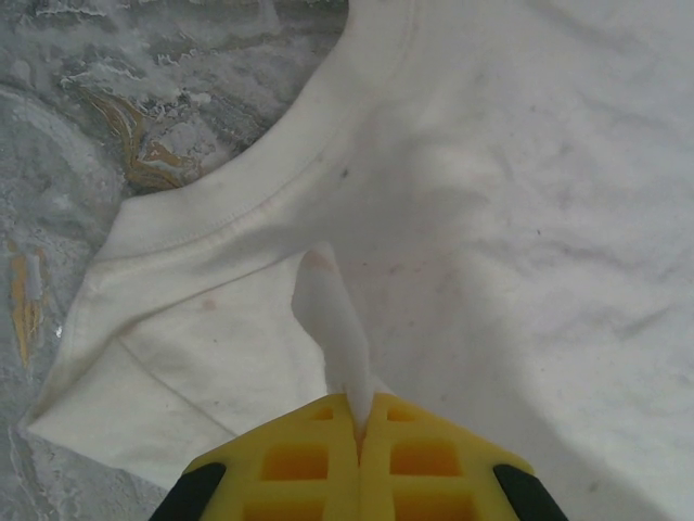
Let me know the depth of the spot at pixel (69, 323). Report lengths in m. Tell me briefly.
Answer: 0.179 m from the camera.
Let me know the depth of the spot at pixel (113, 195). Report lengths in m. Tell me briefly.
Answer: 0.171 m from the camera.
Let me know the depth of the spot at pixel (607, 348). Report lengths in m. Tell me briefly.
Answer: 0.227 m from the camera.
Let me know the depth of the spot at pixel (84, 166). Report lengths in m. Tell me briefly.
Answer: 0.167 m from the camera.
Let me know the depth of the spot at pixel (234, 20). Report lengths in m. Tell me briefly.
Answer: 0.164 m from the camera.
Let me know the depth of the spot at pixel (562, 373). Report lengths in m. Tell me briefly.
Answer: 0.226 m from the camera.
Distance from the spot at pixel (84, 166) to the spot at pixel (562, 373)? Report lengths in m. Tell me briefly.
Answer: About 0.247 m, straight-line.
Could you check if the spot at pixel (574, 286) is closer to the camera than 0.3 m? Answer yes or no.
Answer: yes
